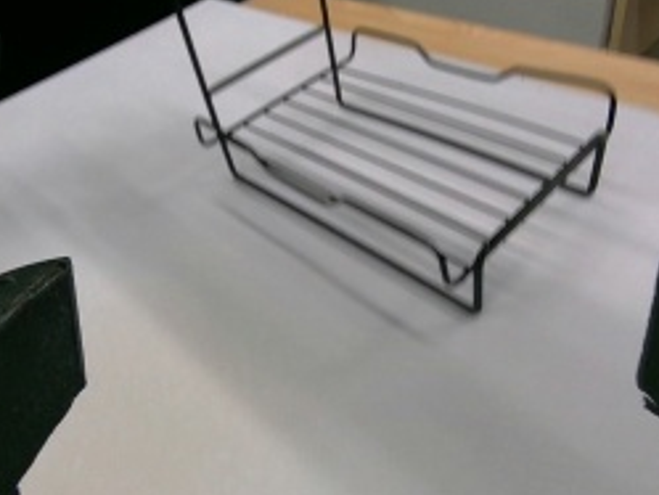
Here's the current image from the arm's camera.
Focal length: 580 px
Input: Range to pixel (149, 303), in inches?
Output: 12.6 in.
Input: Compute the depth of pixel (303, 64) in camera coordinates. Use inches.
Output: 19.7 in.
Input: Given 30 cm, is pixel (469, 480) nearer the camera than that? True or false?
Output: True.
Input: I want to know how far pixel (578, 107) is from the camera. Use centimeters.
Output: 38.8 cm.
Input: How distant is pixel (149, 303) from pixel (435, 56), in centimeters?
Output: 30.3 cm.
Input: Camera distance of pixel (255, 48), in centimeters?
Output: 54.4 cm.
